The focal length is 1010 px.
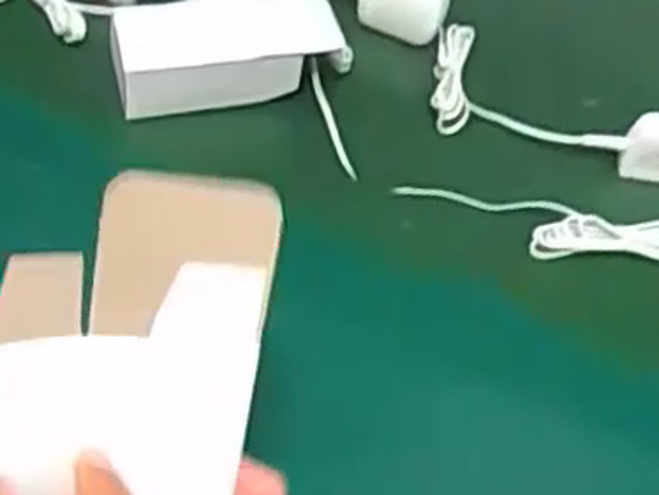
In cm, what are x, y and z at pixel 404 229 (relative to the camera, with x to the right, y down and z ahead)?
(4.4, -1.0, 63.9)

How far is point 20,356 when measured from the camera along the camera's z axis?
1.024ft

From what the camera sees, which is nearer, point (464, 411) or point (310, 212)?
point (464, 411)

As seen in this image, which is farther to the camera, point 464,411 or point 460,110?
point 460,110

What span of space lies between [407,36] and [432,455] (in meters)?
0.35

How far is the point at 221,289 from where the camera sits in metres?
0.34

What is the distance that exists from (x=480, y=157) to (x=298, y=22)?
0.15 m

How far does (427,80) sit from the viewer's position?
2.473ft

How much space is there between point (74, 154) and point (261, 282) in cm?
33.3

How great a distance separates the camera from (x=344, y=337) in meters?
0.57

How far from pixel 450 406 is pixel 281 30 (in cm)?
28.3

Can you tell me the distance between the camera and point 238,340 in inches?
13.64

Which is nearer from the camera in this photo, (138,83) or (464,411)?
(464,411)

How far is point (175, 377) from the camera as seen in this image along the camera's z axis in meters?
0.34

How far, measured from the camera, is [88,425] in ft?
1.09

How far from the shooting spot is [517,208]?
665mm

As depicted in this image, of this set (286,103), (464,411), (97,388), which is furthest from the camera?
(286,103)

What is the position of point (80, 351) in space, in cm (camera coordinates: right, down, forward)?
(-8.2, 3.4, 32.7)

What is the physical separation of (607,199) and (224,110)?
0.829 feet

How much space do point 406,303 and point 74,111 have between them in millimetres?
259

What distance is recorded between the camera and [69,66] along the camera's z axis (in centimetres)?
71.0

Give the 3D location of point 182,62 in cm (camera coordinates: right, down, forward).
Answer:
(-9.5, -11.9, 66.3)

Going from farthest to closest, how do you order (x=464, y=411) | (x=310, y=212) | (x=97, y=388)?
(x=310, y=212), (x=464, y=411), (x=97, y=388)
